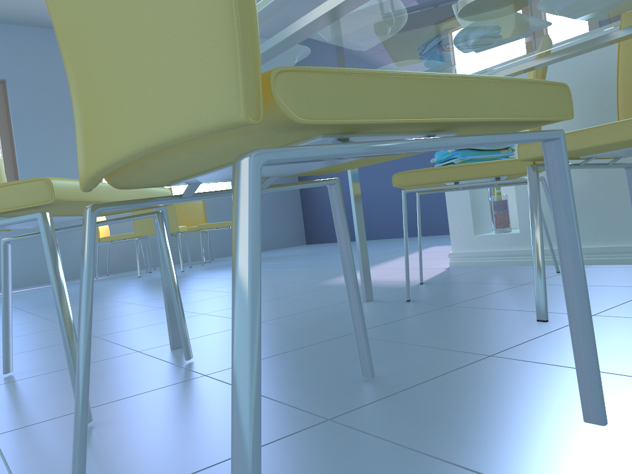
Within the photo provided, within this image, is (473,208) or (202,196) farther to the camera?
(473,208)

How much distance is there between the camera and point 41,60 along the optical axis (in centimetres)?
537

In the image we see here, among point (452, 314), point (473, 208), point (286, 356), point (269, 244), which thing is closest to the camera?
point (286, 356)

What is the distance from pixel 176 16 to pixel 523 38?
0.91 metres

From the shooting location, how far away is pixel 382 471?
0.56 meters

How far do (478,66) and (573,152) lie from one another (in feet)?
1.11

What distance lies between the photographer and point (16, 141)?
17.1 ft

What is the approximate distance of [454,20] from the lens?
936mm

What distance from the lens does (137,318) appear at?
1.96 meters

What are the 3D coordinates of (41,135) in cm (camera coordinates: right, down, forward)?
(-267, -99, 534)

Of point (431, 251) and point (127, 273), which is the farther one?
point (127, 273)

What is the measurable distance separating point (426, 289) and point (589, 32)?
36.8 inches

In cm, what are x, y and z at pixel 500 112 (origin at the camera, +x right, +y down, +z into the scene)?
(17, -11, 51)

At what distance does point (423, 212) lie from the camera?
5.44 meters

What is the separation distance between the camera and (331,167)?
76 cm

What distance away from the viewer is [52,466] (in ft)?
2.25

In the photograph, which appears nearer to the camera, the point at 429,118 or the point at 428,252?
the point at 429,118

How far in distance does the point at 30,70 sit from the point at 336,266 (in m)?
4.02

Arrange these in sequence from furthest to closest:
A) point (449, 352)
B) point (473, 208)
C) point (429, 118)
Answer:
point (473, 208) > point (449, 352) > point (429, 118)

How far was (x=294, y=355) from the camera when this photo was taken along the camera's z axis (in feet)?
3.66

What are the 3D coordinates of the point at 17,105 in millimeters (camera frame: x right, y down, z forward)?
(-2848, -1258, 5224)

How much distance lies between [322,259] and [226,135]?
3.51 meters

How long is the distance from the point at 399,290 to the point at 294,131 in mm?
1527
